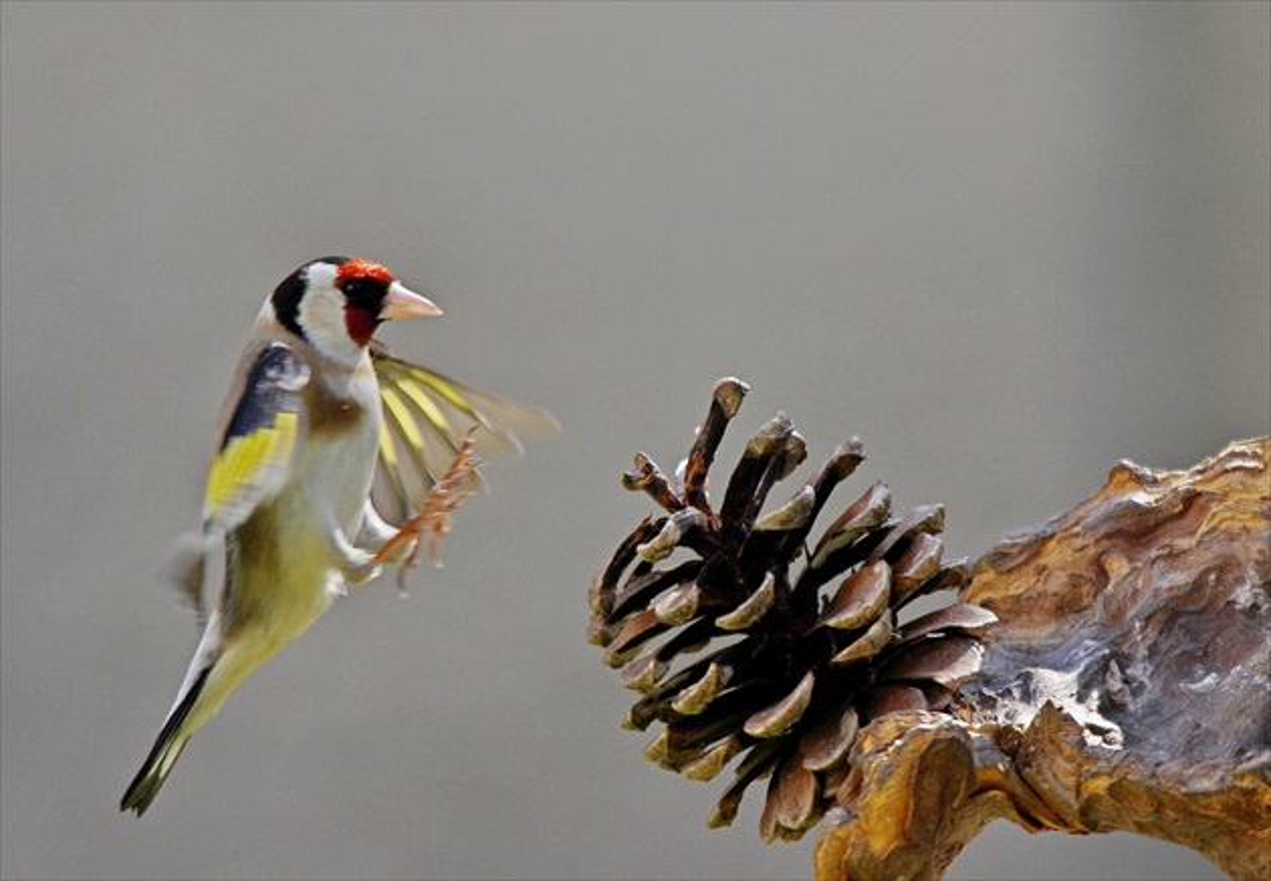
As far as I can tell, the flying goldfinch at <317, 474> is 50 centimeters from the camera.
The estimated distance from the spot at <341, 398> to the spot at <922, 636> is 13 centimeters.
The distance of the pine cone at <777, 621> from the flying goldfinch at <317, 474> is about 10 centimeters.
From where the picture was taken, the pine cone at <777, 621> is about 49 centimeters away.
In this image, the depth of the spot at <922, 636> is roughly 48 centimeters.
From the viewpoint of this photo, the spot at <341, 398> is 50 centimeters away.
In camera coordinates, the spot at <1009, 748> has a depth of 45 centimeters.
